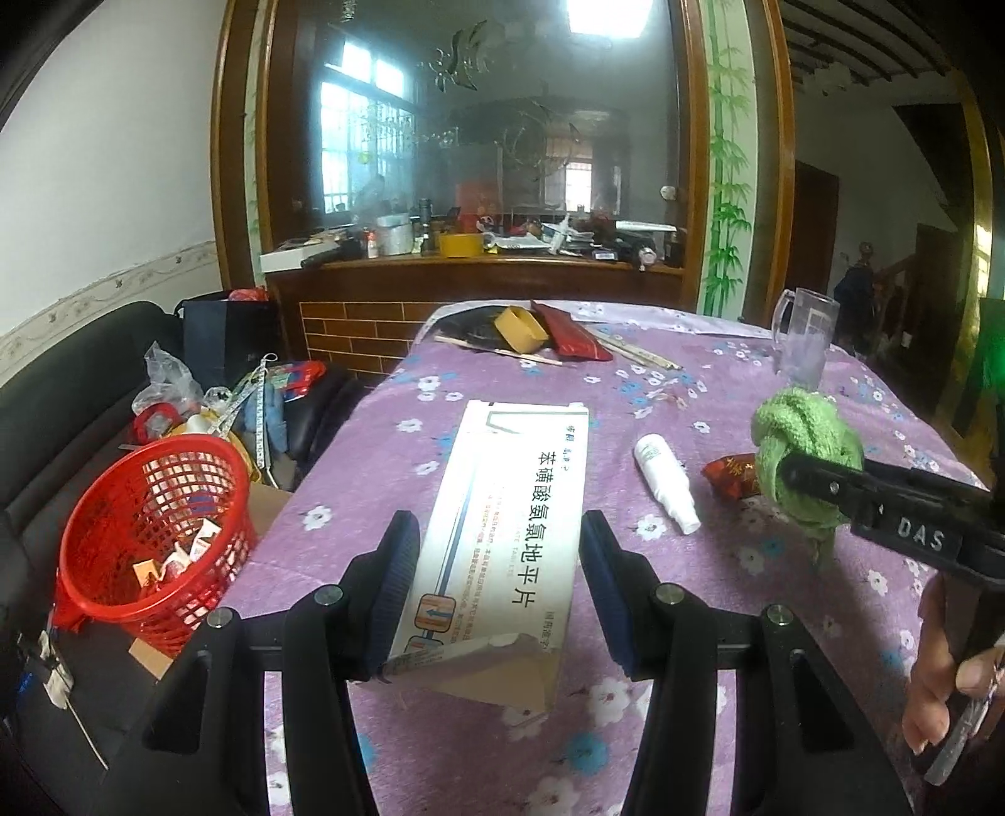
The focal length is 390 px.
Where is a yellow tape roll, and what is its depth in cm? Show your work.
Position in the image: (522, 327)
Endpoints: (503, 310), (537, 350)
Size in the image = √((537 − 503)² + (350 − 310)²) = 52 px
True size ≈ 7.1 cm
Depth = focal length × true size ÷ size in the image = 390 × 7.1 ÷ 52 = 53.2 cm
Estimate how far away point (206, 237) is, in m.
1.099
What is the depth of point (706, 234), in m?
0.870
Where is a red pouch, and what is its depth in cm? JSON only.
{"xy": [572, 339], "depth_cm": 52.2}
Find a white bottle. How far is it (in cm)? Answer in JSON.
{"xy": [666, 484], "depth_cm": 27.3}
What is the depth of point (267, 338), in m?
1.045
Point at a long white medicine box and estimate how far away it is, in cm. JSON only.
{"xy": [509, 534], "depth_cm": 11.6}
